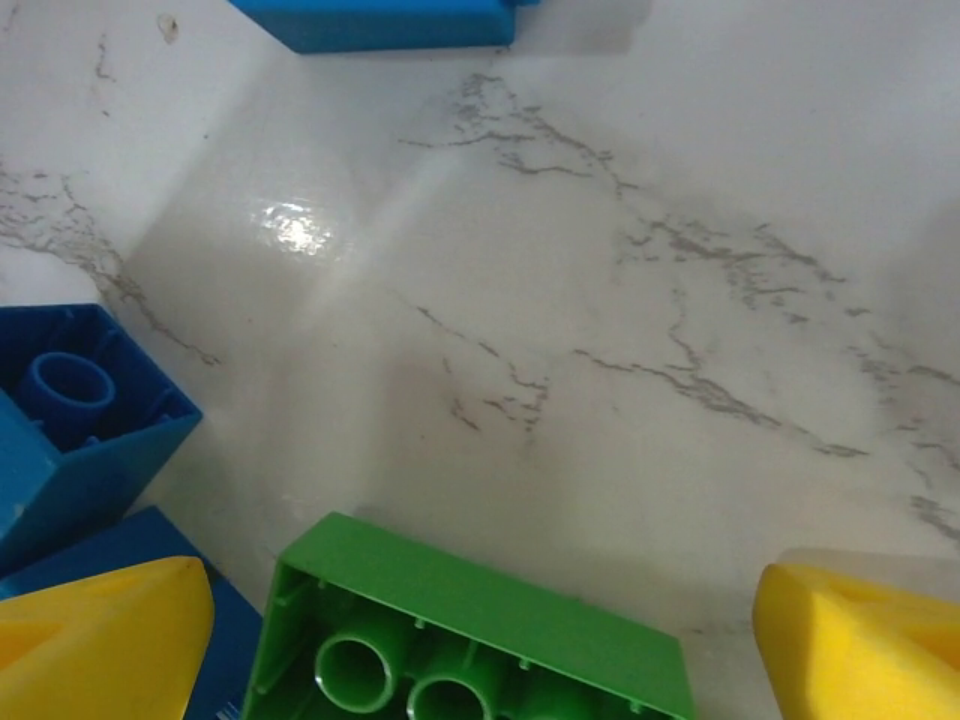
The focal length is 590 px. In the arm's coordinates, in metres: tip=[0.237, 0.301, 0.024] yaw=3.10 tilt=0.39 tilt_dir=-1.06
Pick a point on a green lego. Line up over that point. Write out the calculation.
Green lego: at (387, 629)
Where the gripper would land: (489, 580)
Offset right in the image ≈ -0.017 m
Offset up in the image ≈ -0.008 m
Image right, in the arm's axes = (cos(yaw), sin(yaw)) = (cos(3.10), sin(3.10)) = (-0.999, 0.042)
Image up, in the arm's axes = (-sin(yaw), cos(yaw)) = (-0.042, -0.999)
Move = offset right × image right + offset up × image up = -0.017 × (-0.999, 0.042) + (-0.008) × (-0.042, -0.999) = (0.017, 0.007) m
New position = tip + move = (0.237, 0.301) + (0.017, 0.007) = (0.254, 0.308) m
Distance to move = √(0.017² + 0.007²) = 0.018 m
Lined up already (within 0.02 m)? 0.018 < 0.02, so yes
